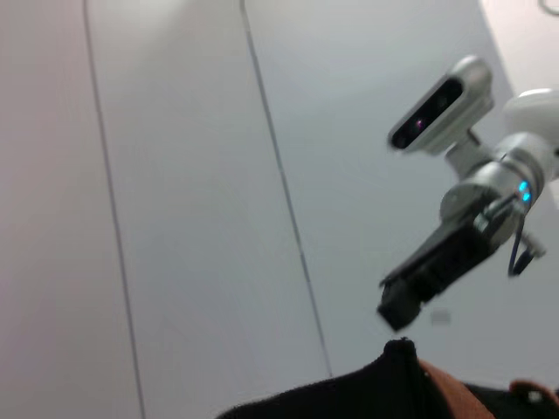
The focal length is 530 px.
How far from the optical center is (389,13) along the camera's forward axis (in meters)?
1.006

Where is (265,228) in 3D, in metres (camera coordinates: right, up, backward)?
(-0.015, -0.031, -0.997)

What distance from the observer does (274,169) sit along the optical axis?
1.078 metres

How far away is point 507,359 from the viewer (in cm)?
81.4

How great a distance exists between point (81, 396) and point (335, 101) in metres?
0.709

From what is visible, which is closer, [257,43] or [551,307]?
[551,307]

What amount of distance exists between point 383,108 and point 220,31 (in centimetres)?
37.3

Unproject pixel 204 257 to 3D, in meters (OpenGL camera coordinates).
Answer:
(-0.110, -0.073, -0.844)

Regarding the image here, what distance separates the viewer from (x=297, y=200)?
3.512ft

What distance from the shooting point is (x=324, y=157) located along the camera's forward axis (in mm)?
1050

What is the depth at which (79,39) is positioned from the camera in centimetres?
77.3

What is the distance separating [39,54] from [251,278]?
46.6 cm

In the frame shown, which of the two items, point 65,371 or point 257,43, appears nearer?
point 65,371

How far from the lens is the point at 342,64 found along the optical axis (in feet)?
3.449

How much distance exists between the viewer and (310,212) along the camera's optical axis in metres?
1.050

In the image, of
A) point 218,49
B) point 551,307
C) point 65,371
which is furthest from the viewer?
point 218,49

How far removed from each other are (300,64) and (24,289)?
0.733 metres

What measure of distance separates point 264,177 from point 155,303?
1.311 feet

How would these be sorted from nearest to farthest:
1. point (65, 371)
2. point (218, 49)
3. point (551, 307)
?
point (65, 371)
point (551, 307)
point (218, 49)

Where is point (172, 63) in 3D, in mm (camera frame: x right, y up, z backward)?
(-179, 263, -943)

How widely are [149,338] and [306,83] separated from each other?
24.75 inches

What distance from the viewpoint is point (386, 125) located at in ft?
3.225

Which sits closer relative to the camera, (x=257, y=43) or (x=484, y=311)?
(x=484, y=311)
